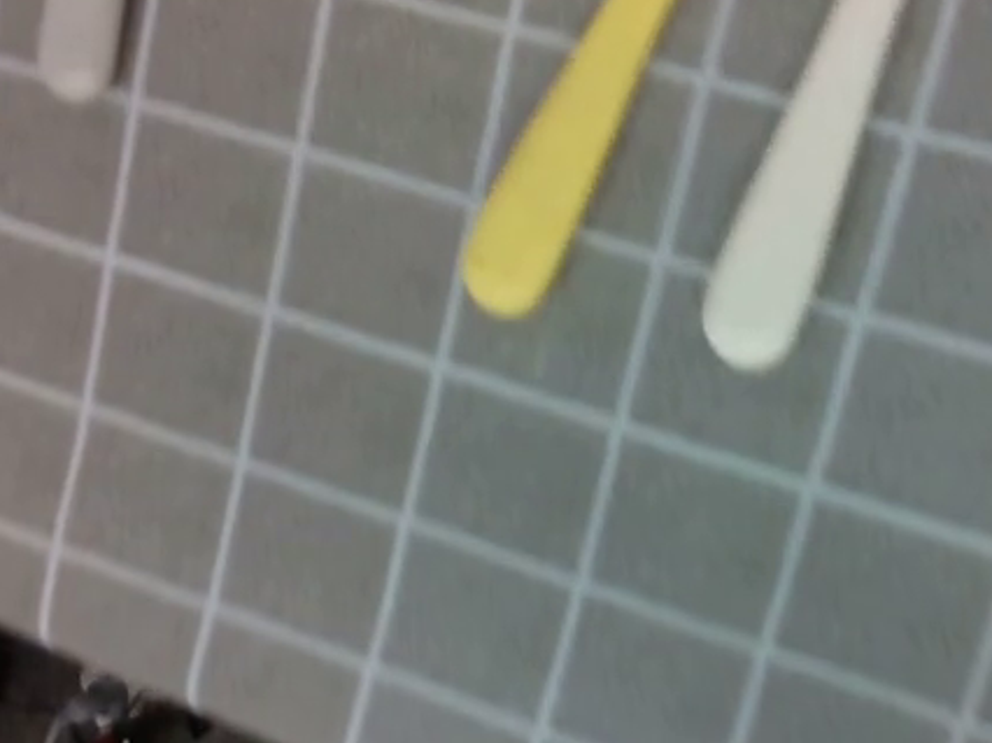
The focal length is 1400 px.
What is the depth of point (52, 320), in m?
0.376
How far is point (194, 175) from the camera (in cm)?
36.0
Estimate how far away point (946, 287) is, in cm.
31.7
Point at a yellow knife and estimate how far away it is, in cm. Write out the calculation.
Position in the image: (550, 175)
Endpoints: (536, 114), (610, 148)
Apparent size = √((610 - 536)² + (148 - 114)²) = 81 px
Real size ≈ 2.0 cm
Distance = focal length × real size / apparent size = 1400 × 2.0 / 81 = 34.6 cm
